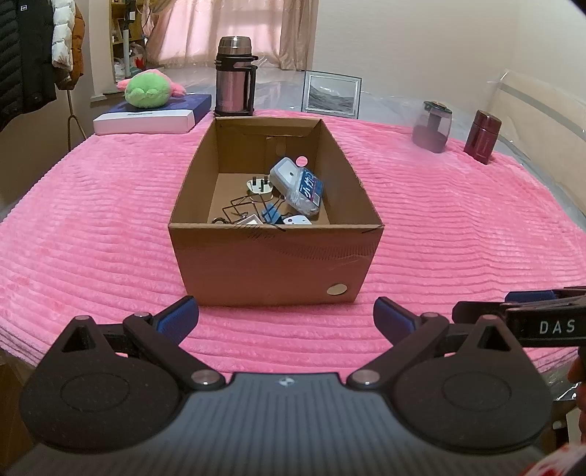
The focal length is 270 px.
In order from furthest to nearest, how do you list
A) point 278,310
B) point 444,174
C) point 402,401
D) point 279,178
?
1. point 444,174
2. point 279,178
3. point 278,310
4. point 402,401

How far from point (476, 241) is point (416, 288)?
214 mm

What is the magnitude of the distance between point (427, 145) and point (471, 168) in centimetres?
16.9

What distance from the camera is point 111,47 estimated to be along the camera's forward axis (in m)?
1.352

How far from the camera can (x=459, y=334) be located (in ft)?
0.261

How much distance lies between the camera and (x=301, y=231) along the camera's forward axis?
0.835 feet

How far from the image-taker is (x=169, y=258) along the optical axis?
37.4cm

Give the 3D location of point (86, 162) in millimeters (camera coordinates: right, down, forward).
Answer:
(-550, -193, 585)

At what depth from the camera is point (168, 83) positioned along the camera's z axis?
2.416ft

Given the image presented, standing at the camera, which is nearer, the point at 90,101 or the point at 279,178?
the point at 279,178

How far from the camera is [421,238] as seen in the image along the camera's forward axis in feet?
1.491

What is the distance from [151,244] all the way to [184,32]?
2.272 m

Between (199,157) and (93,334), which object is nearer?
(93,334)

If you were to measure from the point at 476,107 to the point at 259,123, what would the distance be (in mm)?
1723

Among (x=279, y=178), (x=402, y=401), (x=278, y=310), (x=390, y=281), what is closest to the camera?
(x=402, y=401)

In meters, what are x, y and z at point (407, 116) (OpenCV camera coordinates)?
(0.549, -0.527, 1.082)

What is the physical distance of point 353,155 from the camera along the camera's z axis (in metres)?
0.664

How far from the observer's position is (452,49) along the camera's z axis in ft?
3.814

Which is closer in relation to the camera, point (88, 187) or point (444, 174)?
point (88, 187)

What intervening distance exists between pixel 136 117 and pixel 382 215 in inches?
29.62

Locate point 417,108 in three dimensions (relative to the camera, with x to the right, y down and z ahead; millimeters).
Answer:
(709, -675, 1258)

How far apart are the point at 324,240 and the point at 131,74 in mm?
2229

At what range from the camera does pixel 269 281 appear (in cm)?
29.8
